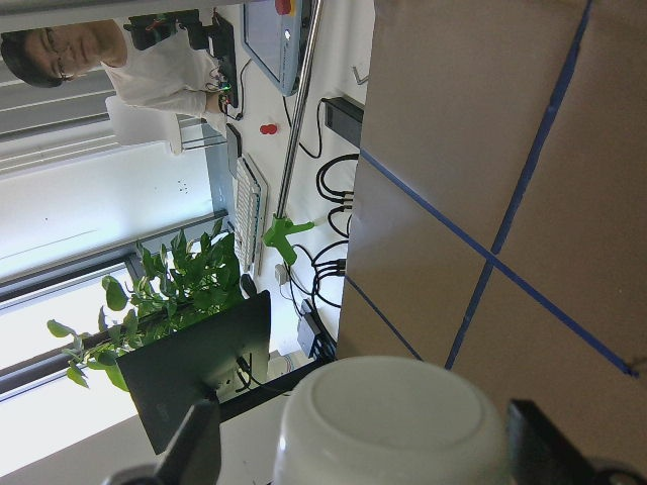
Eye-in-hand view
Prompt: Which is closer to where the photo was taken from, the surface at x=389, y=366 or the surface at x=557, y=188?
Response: surface at x=389, y=366

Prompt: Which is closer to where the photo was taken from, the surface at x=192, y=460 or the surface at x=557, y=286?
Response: surface at x=192, y=460

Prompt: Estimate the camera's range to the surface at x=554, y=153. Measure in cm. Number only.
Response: 38.9

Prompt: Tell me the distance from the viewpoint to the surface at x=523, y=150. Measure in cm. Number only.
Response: 41.4

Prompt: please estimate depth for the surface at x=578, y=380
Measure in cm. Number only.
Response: 44.5

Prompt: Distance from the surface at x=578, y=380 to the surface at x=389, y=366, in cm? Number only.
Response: 39.8

